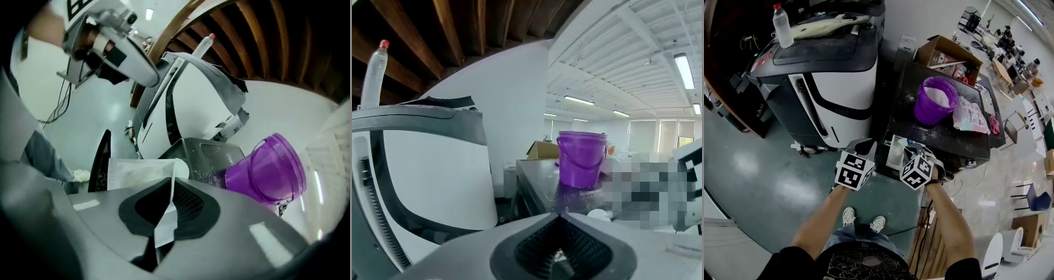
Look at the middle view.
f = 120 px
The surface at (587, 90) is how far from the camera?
About 10.7 ft.
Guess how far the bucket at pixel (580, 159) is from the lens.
About 1.0 ft.
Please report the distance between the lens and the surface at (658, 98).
About 7.2 ft.
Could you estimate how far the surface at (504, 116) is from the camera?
About 5.0 ft.
